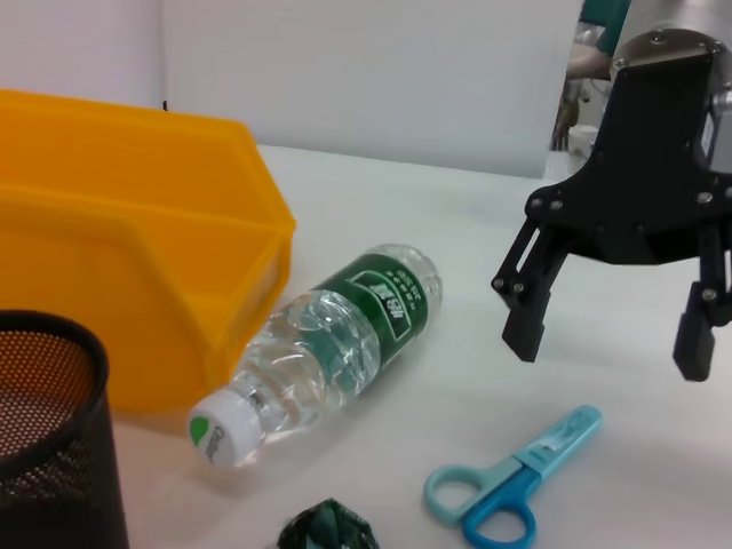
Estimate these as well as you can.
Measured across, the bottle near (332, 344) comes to 0.06 metres.
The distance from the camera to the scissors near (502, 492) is 0.32 metres.
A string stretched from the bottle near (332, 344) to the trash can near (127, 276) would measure 0.10 metres.
